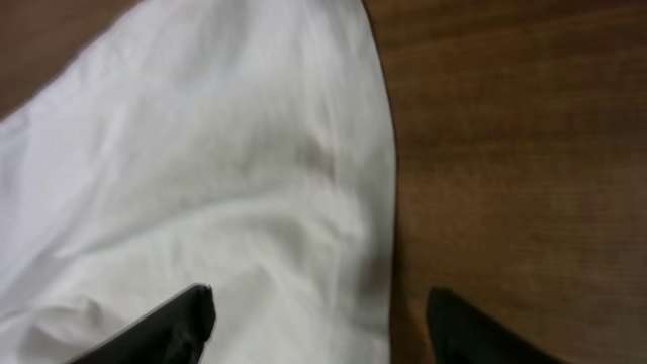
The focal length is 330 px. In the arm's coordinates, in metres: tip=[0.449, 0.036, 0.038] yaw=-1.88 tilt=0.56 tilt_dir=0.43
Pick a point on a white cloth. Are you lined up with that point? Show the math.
White cloth: pixel (198, 153)
Where the gripper would land: (364, 260)
Offset right in the picture ≈ -0.090 m
Offset up in the picture ≈ 0.047 m
Picture right, in the arm's axes = (cos(yaw), sin(yaw)) = (cos(-1.88), sin(-1.88)) = (-0.304, -0.953)
Picture up, in the arm's axes = (-sin(yaw), cos(yaw)) = (0.953, -0.304)
Move = offset right · picture right + offset up · picture up = -0.090 · (-0.304, -0.953) + 0.047 · (0.953, -0.304) = (0.072, 0.071) m
New position = tip + move = (0.449, 0.036) + (0.072, 0.071) = (0.521, 0.107) m
Distance to move = √(0.072² + 0.071²) = 0.101 m
Lined up (within 0.02 m)? 0.101 ≥ 0.02, so no
